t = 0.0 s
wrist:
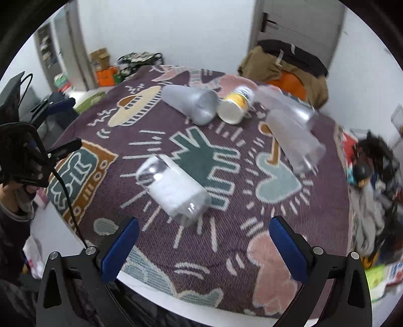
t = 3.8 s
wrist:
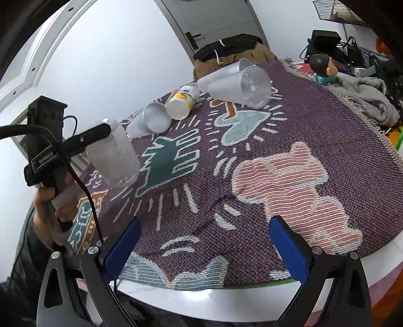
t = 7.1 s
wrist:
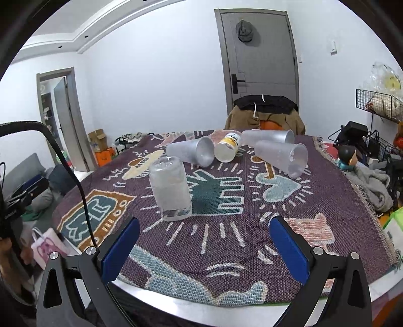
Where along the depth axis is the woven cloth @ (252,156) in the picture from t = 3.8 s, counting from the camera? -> 7.9 inches
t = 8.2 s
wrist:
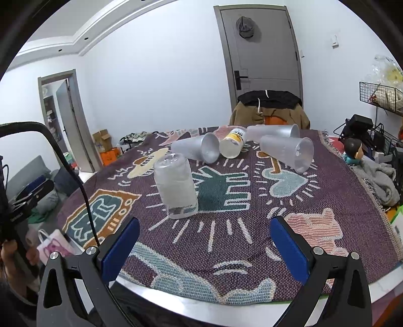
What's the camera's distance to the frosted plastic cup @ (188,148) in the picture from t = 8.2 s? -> 17.3 inches
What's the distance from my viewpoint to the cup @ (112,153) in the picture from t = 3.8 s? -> 7.4 inches
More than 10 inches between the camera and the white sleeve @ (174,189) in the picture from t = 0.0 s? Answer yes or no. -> No
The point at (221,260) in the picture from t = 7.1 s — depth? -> 7.6 inches
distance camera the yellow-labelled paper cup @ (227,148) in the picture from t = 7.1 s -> 17.0 inches
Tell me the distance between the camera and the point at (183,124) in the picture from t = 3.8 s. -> 14.4 inches
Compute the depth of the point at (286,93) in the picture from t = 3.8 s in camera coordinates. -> 11.0 inches
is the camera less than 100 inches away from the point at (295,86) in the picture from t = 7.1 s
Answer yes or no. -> Yes
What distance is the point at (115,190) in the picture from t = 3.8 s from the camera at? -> 12.3 inches
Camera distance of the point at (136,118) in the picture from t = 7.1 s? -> 78.5 inches
